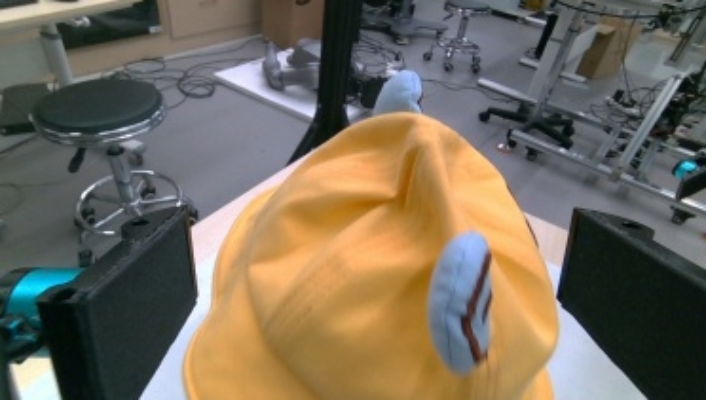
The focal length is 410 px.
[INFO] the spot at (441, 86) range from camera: 2.75 m
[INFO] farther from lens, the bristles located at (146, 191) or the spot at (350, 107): Bristles not visible
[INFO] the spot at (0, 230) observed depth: 1.24 m
